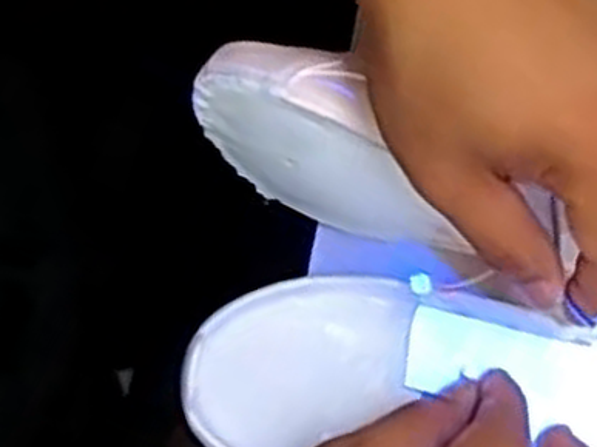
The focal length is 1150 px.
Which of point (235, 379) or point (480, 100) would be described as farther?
point (235, 379)

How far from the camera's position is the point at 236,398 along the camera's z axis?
42.5 cm

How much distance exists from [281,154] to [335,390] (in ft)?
0.30

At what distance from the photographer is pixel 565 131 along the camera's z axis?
33.3 centimetres

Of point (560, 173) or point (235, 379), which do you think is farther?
point (235, 379)

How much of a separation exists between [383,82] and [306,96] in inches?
2.25

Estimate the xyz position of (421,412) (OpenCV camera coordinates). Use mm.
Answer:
(44, 67, 407)

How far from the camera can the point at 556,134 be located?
1.095 ft

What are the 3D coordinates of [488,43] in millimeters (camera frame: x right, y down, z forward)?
(56, -53, 340)

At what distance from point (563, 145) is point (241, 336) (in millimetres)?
152

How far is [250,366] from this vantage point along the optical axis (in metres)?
0.43

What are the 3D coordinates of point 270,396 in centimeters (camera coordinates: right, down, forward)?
(-1.0, 6.5, 42.9)

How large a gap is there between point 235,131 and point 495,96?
0.13m

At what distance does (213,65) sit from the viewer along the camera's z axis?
425mm

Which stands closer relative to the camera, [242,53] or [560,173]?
[560,173]

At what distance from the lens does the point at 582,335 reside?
0.43 meters

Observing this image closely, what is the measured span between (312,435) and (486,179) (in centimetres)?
12.7

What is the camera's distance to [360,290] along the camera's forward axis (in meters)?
0.45

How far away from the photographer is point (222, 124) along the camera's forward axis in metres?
0.44

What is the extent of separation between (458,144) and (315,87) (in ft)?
0.26

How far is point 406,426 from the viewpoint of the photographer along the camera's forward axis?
1.310 feet
